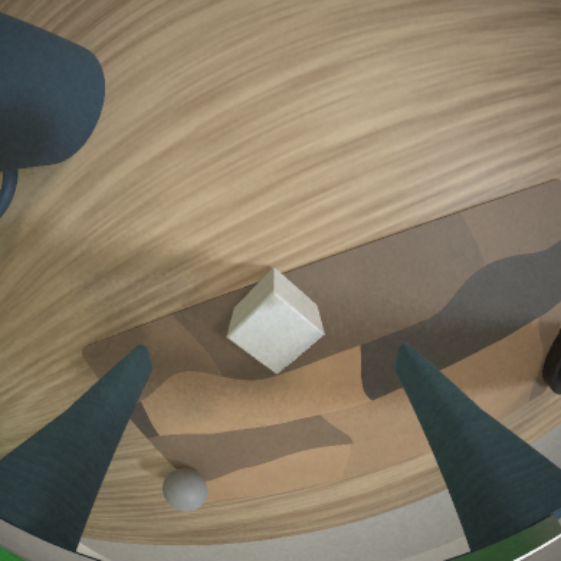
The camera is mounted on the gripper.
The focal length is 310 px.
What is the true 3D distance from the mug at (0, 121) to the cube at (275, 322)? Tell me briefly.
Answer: Just about 0.152 meters.
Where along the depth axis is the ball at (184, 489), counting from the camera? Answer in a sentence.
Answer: The camera is 0.214 meters from the ball at (184, 489).
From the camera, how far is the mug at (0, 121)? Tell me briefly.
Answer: 0.071 meters.
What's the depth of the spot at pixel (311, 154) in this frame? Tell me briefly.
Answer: Maybe 0.153 meters.
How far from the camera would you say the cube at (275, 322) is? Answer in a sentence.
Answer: It's roughly 0.148 meters from the lens.
